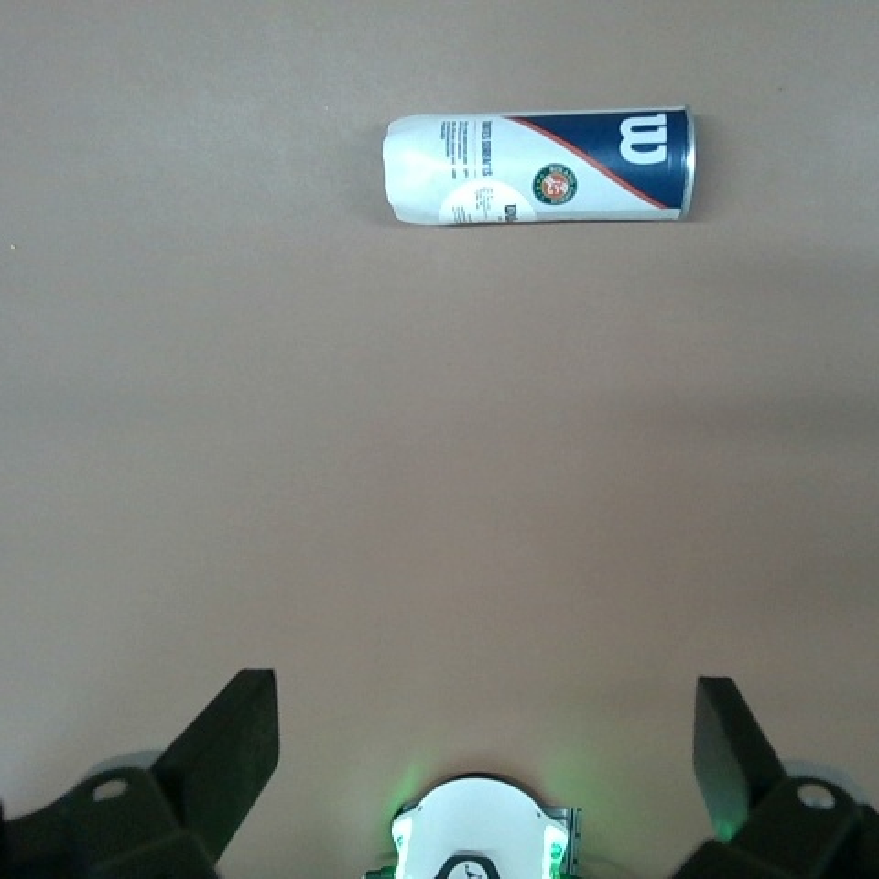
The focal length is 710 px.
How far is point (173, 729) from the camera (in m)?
0.75
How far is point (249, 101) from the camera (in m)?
0.53
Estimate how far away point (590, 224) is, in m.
0.56
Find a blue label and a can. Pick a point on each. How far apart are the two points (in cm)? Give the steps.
Blue label: pixel (640, 147), depth: about 46.9 cm
Can: pixel (464, 169), depth: about 47.7 cm
Gap across the image: about 11.8 cm
Depth gap = 47.7 - 46.9 = 0.8 cm
Distance = sqrt(gap across the image^2 + depth gap^2) = sqrt(11.8^2 + 0.8^2) = 11.8 cm
